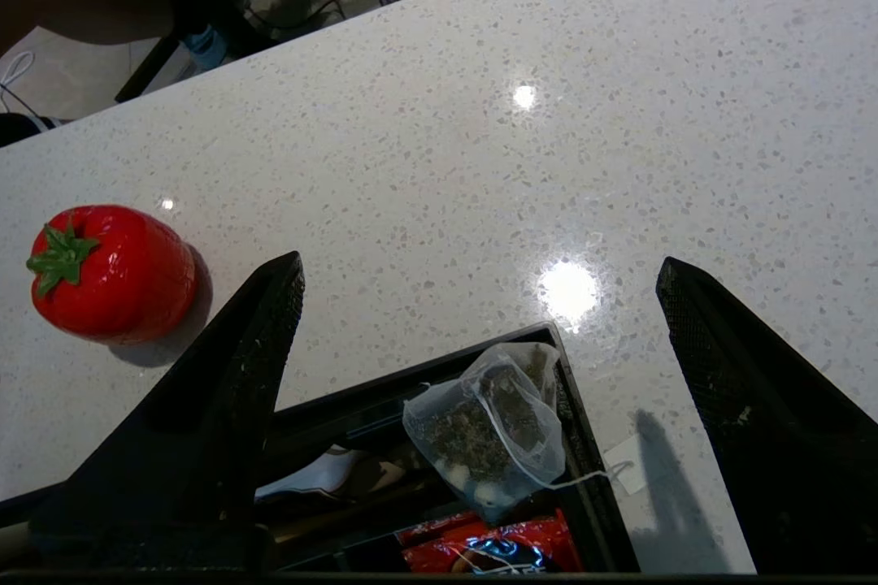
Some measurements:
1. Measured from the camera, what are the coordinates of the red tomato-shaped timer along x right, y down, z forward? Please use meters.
(-0.159, -0.017, 0.254)
